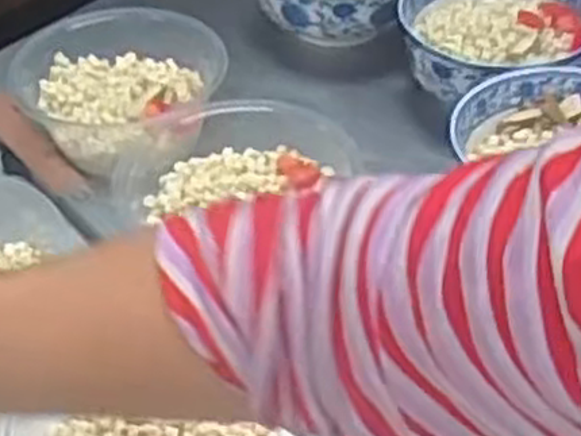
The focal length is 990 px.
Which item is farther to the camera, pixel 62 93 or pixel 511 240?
pixel 62 93

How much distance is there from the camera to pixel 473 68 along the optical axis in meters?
0.778

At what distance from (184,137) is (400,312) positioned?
493 millimetres

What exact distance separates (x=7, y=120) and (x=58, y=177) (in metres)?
0.084

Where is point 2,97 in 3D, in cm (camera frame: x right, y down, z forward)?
(-24.8, -10.3, 86.1)

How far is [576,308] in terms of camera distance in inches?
10.05

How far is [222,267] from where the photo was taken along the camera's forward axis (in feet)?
1.178

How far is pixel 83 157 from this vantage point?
795 mm

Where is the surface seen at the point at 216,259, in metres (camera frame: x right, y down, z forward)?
(-0.027, 0.015, 0.360)

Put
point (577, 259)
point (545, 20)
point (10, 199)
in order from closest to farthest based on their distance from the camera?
point (577, 259)
point (10, 199)
point (545, 20)

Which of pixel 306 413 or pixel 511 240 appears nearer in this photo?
pixel 511 240

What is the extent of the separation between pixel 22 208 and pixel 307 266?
458 millimetres

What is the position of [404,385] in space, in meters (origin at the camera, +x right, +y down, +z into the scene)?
(0.038, 0.055, 0.327)

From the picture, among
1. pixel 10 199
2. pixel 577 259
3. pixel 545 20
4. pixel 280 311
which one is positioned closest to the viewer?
pixel 577 259

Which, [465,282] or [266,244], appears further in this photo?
[266,244]

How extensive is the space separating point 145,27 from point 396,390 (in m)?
0.606

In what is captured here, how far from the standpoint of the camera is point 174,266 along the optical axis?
361 mm

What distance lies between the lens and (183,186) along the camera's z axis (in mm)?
712

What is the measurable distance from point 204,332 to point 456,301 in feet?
0.330

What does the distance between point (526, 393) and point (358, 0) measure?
0.626 meters

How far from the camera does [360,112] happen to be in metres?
0.869

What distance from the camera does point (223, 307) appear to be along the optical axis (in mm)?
353

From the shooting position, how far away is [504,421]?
1.006ft
